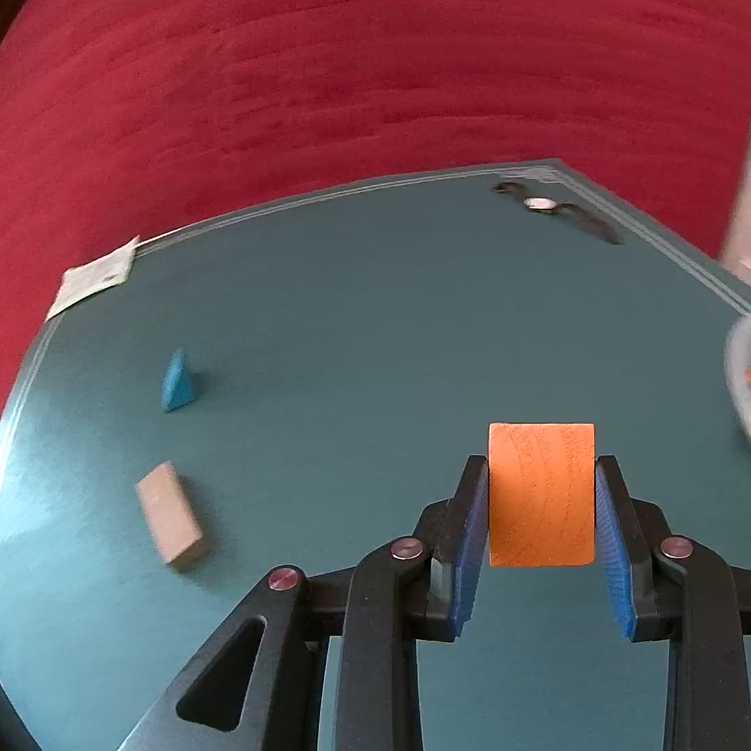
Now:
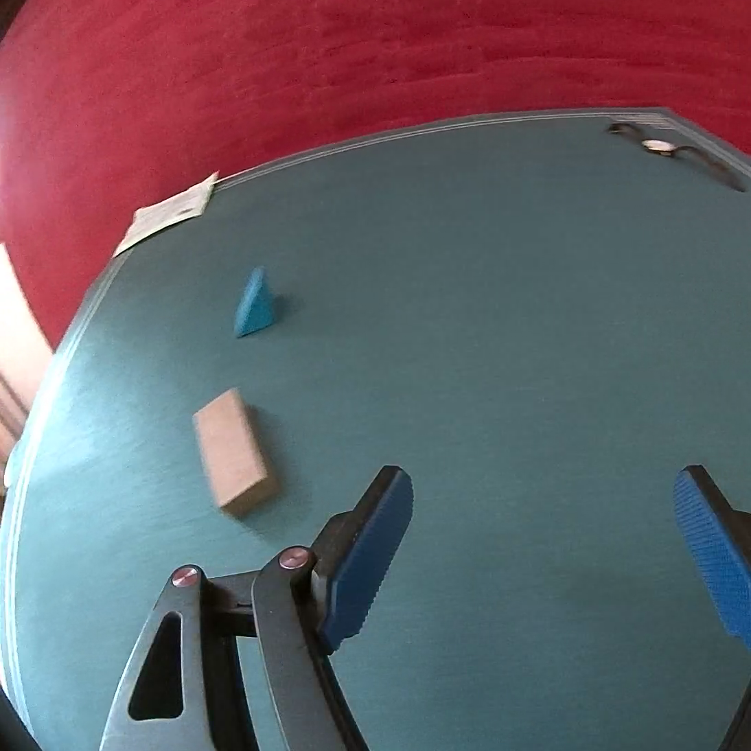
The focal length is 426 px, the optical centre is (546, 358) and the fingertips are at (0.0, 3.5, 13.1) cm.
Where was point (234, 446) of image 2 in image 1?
[173, 511]
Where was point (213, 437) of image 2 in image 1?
[154, 504]
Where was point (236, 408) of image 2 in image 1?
[171, 478]
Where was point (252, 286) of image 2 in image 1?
[175, 365]
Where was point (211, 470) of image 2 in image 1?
[156, 532]
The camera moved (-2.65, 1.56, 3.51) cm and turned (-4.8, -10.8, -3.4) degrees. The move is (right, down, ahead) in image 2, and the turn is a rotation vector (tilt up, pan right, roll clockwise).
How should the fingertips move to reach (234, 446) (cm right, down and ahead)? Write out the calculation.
In image 1: (173, 511)
Lens distortion: too large to triangulate
Depth by eye ≈ 14.4 cm
Right of the camera ≈ -13.4 cm
Down from the camera ≈ 3.8 cm
Offset = (right, down, depth) - fingertips = (-13.4, 3.8, 14.4) - (0.0, 3.5, 13.1) = (-13.4, 0.3, 1.3) cm
Between the fingers? no
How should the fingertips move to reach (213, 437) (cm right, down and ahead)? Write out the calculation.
In image 1: (154, 504)
Lens distortion: too large to triangulate
Depth by eye ≈ 14.6 cm
Right of the camera ≈ -15.1 cm
Down from the camera ≈ 3.6 cm
Offset = (right, down, depth) - fingertips = (-15.1, 3.6, 14.6) - (0.0, 3.5, 13.1) = (-15.1, 0.1, 1.5) cm
Between the fingers? no
